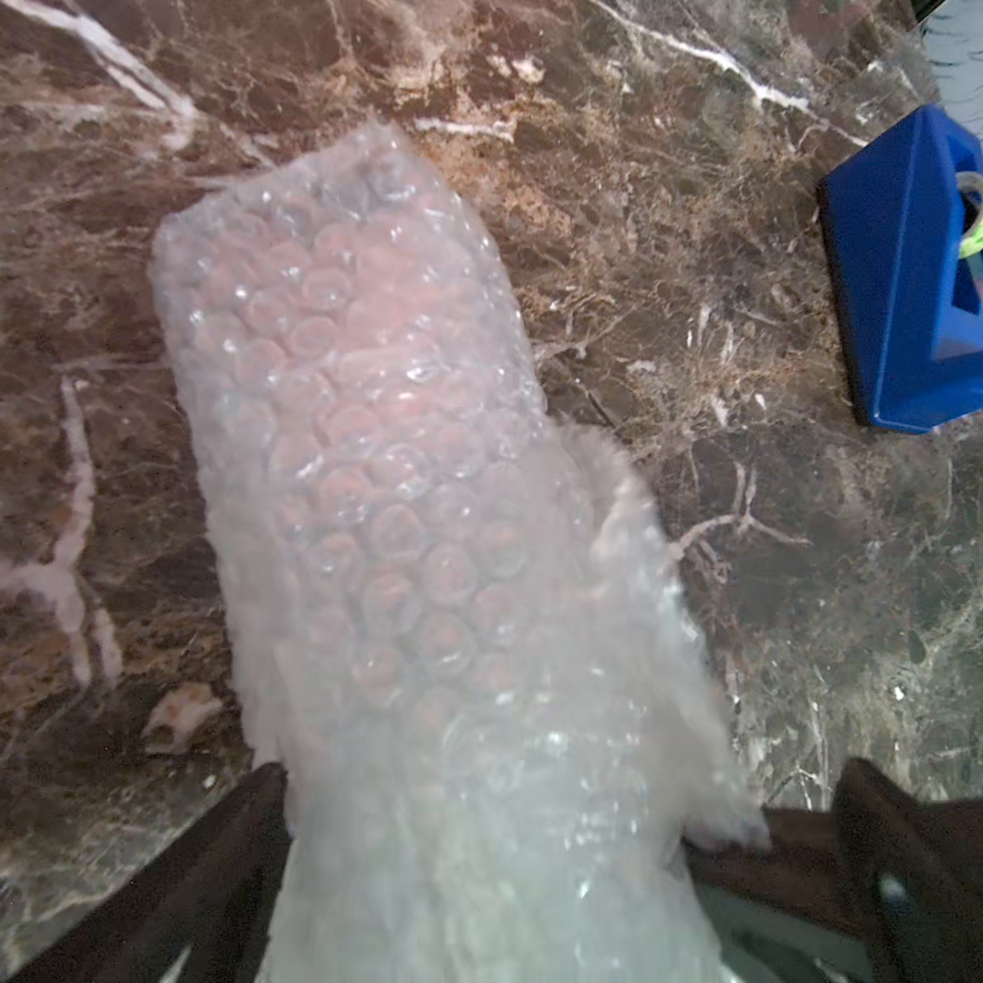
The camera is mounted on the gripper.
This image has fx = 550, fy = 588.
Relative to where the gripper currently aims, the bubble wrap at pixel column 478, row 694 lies 0.016 metres to the left and 0.004 metres up.
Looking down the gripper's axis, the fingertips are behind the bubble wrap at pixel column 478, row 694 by 0.016 metres.
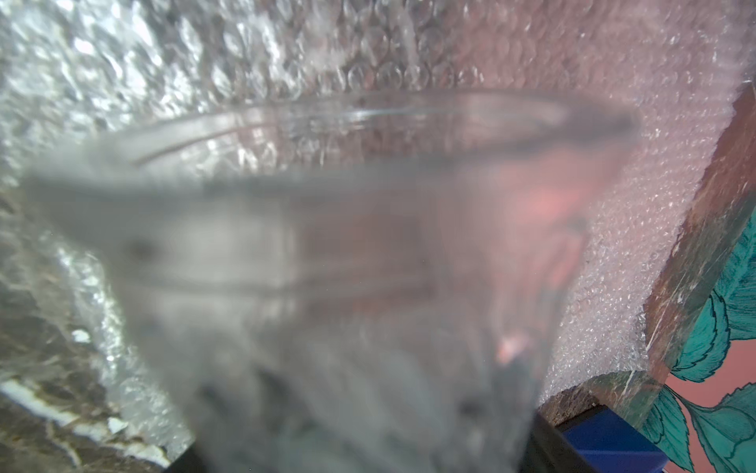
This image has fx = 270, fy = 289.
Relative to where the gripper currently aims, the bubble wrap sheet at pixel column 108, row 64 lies 0.070 metres to the left and 0.096 metres up.
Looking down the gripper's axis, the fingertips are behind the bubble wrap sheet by 0.018 metres.
